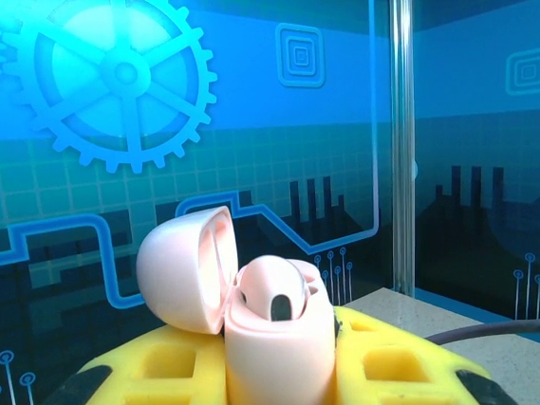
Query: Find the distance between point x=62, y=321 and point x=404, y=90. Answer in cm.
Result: It comes to 79.7cm.
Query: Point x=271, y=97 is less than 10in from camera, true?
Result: nope
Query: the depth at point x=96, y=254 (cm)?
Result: Close to 53.8cm.
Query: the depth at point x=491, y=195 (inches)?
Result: Its depth is about 28.8in.
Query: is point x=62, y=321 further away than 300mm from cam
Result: yep
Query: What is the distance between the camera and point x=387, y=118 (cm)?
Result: The depth is 85.9cm.
